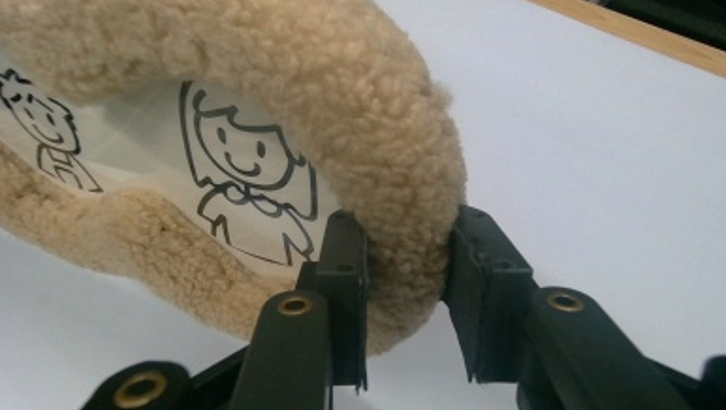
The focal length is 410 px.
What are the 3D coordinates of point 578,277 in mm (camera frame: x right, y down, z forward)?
(118, 40, 221)

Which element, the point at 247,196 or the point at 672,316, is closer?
the point at 247,196

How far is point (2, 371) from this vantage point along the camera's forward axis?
0.620ft

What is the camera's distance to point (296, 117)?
0.084m

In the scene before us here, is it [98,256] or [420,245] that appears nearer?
[420,245]

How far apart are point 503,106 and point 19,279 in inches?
12.22

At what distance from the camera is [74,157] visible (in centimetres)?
15.6

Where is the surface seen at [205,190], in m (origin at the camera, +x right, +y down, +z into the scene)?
(-0.053, -0.005, 0.140)

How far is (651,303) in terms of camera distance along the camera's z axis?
0.213m

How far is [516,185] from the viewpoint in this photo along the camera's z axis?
25.5 centimetres

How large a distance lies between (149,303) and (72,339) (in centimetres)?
3.7

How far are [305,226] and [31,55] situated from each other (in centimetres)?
8.2

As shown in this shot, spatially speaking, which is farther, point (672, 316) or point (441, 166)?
point (672, 316)

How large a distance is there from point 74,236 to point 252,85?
12.9 cm

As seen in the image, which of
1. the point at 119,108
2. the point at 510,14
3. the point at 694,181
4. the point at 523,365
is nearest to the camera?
the point at 523,365

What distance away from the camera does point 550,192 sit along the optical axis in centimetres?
25.2

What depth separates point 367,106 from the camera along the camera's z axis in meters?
0.081

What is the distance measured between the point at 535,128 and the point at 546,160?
0.028 metres

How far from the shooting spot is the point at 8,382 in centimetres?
18.6

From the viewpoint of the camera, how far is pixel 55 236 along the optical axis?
0.555ft

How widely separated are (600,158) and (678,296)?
3.83 inches

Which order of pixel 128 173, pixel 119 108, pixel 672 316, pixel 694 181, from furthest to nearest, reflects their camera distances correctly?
pixel 694 181, pixel 672 316, pixel 128 173, pixel 119 108

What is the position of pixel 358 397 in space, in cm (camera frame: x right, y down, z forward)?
(-0.2, 8.8, 18.5)
